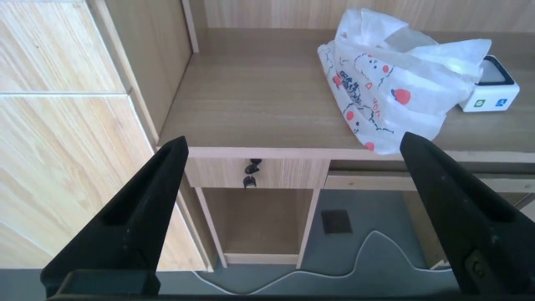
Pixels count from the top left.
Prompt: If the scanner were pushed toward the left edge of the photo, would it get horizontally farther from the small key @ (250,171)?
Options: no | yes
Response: no

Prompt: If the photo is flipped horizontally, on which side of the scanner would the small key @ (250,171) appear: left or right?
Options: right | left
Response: right

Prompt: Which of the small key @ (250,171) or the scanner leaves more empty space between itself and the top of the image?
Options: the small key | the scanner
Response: the small key

